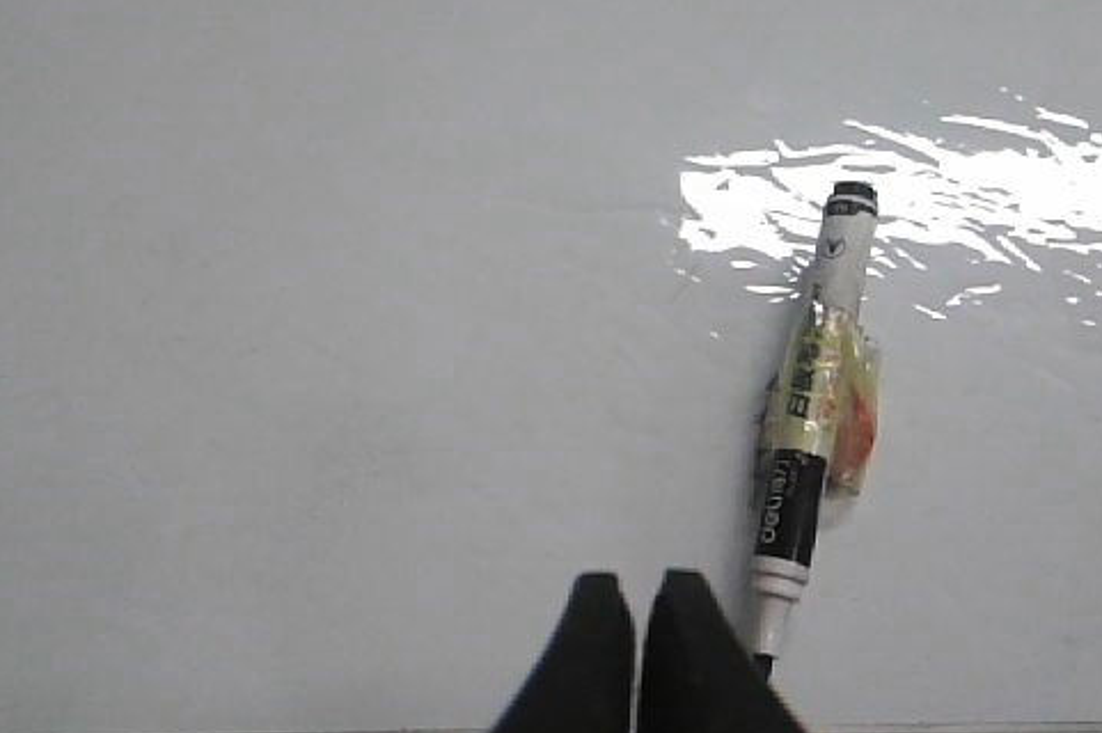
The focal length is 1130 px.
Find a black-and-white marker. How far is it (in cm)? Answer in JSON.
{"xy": [814, 413], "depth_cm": 29.1}
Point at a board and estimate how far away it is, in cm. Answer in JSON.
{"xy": [246, 195], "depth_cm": 33.8}
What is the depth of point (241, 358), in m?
0.318
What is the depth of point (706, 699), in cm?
8.7
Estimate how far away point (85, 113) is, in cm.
34.7
